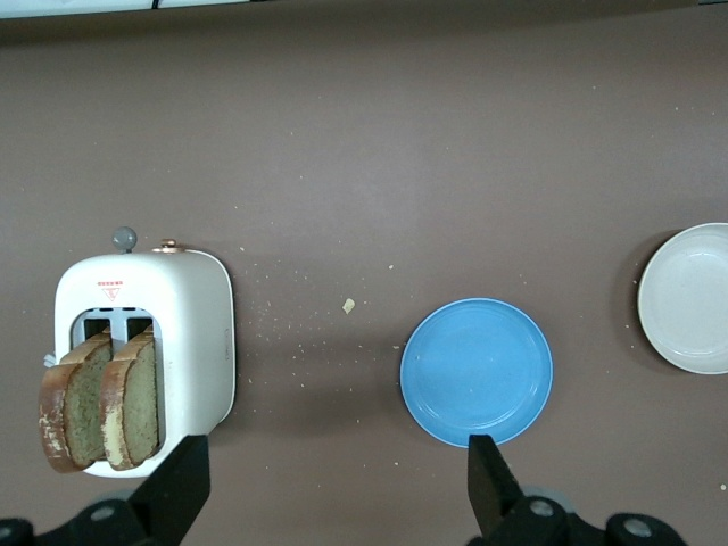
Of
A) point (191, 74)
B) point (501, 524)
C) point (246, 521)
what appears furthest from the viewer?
point (246, 521)

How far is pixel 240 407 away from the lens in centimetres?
58.9

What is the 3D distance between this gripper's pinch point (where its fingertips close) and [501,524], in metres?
0.077

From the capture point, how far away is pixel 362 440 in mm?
594

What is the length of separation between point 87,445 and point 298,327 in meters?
0.266

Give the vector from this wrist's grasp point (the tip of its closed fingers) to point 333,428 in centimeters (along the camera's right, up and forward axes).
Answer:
(-3.5, -14.0, 42.8)

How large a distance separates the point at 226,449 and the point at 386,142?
18.14 inches

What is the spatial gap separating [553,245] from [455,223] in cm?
13.3

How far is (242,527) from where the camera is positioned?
1.968 feet

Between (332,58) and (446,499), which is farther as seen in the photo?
(446,499)

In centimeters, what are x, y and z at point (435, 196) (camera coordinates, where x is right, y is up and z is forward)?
(8.8, 10.7, 57.6)

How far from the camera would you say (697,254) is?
574 millimetres

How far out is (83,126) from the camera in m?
0.564

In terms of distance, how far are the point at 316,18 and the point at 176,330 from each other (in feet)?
1.385

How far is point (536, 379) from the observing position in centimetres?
57.9

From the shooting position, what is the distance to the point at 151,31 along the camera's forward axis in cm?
55.7

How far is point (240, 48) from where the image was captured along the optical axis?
0.560 meters

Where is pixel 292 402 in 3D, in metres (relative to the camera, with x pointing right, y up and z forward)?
(-0.100, -0.166, 0.590)

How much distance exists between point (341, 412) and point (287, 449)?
9.0 centimetres

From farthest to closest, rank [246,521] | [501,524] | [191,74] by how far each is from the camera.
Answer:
[246,521] > [191,74] > [501,524]

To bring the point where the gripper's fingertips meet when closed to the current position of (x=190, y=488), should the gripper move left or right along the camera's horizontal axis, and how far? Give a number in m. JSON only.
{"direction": "left", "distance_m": 0.044}

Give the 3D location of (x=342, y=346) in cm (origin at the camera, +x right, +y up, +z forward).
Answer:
(-3.3, -9.1, 58.6)

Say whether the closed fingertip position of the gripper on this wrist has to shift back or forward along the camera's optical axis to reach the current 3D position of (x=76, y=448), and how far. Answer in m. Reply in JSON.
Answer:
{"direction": "forward", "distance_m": 0.206}

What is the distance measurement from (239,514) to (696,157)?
777mm

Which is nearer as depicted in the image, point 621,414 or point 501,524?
point 501,524

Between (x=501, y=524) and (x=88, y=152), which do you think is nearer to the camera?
(x=501, y=524)

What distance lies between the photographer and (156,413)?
422mm
